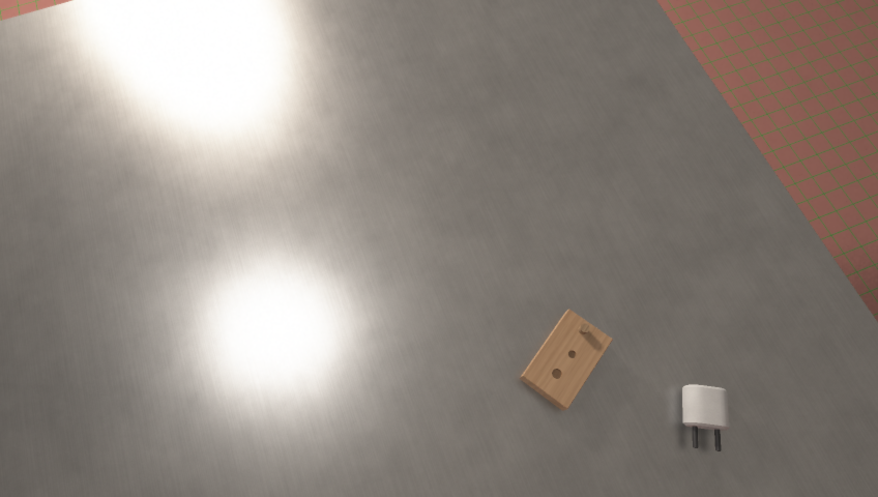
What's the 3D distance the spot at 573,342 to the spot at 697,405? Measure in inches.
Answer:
4
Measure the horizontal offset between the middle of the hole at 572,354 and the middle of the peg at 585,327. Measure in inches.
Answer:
1
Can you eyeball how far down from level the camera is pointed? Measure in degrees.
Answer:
69
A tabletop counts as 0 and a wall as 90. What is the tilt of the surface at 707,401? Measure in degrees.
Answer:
1
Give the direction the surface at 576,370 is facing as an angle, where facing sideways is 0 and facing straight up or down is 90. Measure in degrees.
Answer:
90
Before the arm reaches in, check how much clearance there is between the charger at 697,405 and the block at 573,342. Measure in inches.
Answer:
3
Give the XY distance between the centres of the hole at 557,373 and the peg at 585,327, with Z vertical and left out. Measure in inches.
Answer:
2
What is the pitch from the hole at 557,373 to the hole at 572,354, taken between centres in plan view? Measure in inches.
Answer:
1
